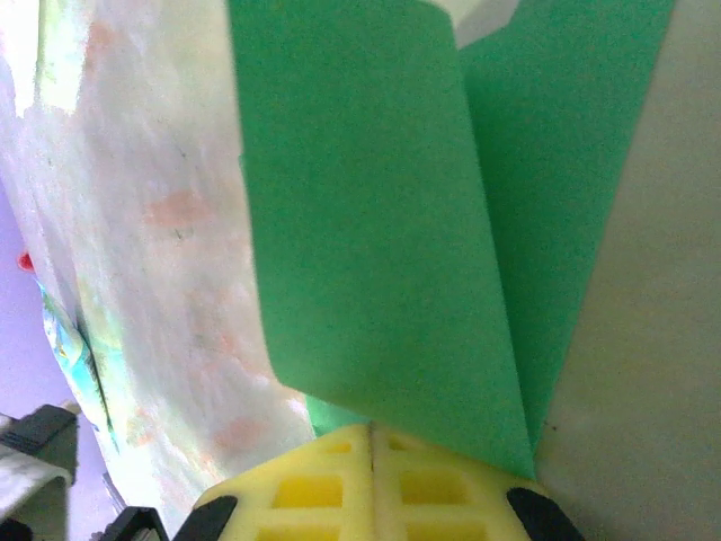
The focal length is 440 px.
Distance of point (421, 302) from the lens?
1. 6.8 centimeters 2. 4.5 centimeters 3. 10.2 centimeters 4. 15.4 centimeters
1. 6.8 centimeters
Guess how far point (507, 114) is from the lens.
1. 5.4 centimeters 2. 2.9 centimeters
1. 5.4 centimeters
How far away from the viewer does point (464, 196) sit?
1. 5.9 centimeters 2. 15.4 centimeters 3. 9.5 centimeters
1. 5.9 centimeters
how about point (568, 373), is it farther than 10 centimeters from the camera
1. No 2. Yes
1. No
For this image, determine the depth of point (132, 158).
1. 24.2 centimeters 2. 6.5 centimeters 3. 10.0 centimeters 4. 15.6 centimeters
4. 15.6 centimeters
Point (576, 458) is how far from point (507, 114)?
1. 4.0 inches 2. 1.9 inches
2. 1.9 inches
